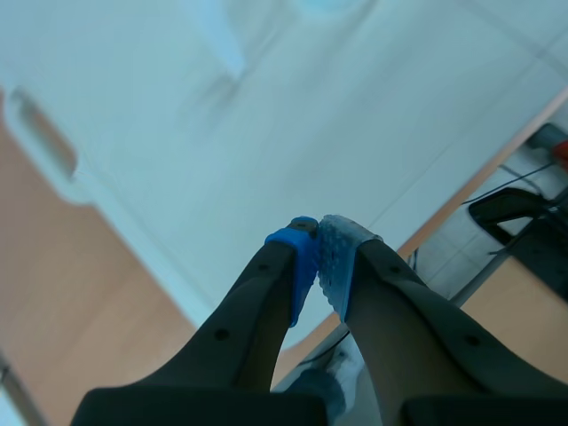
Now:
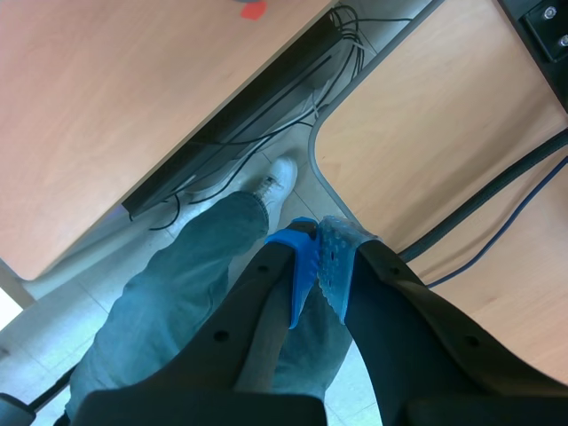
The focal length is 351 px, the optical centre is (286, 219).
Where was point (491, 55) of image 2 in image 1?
[542, 322]
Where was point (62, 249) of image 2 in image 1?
out of view
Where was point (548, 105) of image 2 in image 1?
out of view
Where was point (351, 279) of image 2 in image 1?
on the gripper
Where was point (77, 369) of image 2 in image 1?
out of view
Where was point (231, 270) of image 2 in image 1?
out of view
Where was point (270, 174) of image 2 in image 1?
[341, 349]
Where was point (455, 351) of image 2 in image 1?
on the gripper
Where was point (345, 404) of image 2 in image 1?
out of view
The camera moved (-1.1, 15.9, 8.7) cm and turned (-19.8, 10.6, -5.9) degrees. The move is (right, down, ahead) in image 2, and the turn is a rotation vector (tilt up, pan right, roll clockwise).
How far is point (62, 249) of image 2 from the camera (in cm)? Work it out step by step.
In image 1: out of view, so can't triangulate
Depth by eye ≈ 48.4 cm
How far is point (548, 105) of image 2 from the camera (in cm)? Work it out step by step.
In image 1: out of view, so can't triangulate
Depth by eye ≈ 35.2 cm
